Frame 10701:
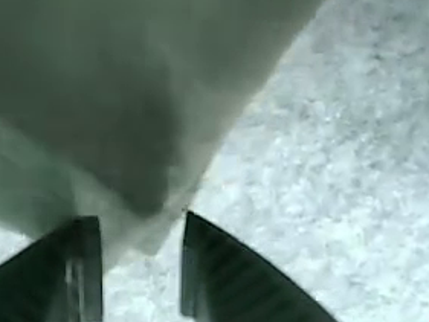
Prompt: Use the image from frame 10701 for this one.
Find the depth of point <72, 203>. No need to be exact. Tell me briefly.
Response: The distance between the lens and point <72, 203> is 5 inches.

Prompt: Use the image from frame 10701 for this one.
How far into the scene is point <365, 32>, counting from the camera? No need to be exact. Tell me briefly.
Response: Point <365, 32> appears at a camera distance of 6 inches.

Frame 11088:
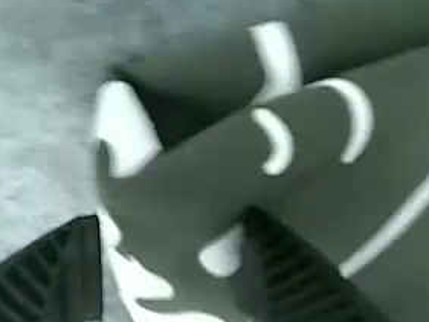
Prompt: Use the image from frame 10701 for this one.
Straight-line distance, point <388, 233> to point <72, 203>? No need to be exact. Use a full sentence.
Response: The vector from point <388, 233> to point <72, 203> has a length of 4 inches.

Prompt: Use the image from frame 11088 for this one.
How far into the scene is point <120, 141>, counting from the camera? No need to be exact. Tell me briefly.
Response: The range from the camera to point <120, 141> is 5 inches.

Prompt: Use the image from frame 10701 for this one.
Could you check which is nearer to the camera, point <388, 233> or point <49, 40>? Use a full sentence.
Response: Checking point <388, 233> against point <49, 40>, the one with less depth is point <49, 40>.

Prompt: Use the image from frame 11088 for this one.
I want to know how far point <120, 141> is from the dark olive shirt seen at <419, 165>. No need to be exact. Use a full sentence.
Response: A straight line from point <120, 141> to the dark olive shirt seen at <419, 165> would be 2 inches long.

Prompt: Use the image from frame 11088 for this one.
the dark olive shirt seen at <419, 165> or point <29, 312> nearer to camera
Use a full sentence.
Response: Of the dark olive shirt seen at <419, 165> and point <29, 312>, the lower depth value goes to point <29, 312>.

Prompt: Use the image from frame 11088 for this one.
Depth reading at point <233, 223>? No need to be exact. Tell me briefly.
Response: The image puts point <233, 223> at a depth of 5 inches.

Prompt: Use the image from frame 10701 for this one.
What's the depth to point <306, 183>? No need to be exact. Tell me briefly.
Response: From the lens, point <306, 183> is about 7 inches away.

